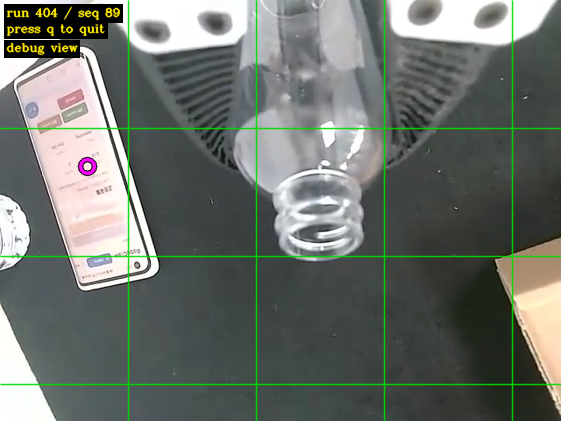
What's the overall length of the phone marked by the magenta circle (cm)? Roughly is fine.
16
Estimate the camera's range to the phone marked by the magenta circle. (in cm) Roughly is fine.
28
